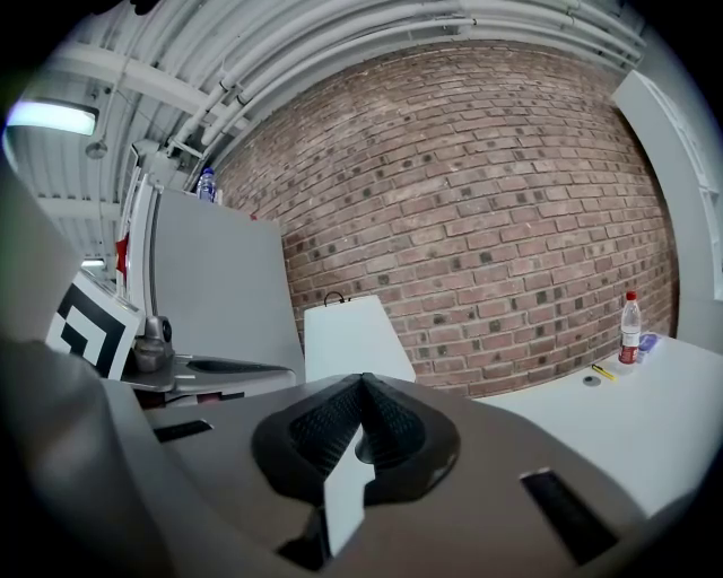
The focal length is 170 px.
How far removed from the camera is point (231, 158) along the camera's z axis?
0.968 meters

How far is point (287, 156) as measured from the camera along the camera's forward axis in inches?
29.44

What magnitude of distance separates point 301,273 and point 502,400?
86.0 centimetres

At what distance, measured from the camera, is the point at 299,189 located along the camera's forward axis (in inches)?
28.45

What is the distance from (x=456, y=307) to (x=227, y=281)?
29.45 inches

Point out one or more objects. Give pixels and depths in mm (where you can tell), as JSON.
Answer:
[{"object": "lamp", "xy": [356, 336], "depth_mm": 246}, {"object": "bottle", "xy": [628, 327]}]

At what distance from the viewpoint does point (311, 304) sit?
28.83 inches

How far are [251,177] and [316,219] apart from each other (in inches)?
26.56

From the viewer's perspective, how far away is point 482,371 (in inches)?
19.82

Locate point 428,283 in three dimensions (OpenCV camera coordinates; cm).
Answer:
(22.4, -2.2, 55.9)

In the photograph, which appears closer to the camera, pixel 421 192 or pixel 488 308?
pixel 488 308

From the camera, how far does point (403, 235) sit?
57.7 centimetres

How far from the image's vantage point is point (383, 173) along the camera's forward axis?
1.915 feet

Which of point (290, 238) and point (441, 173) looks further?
point (290, 238)

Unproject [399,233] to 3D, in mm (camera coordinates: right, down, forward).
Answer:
(130, -203, 582)

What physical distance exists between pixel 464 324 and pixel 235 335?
740 millimetres

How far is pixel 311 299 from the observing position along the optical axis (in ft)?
2.397

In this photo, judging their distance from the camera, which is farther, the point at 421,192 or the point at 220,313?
the point at 421,192
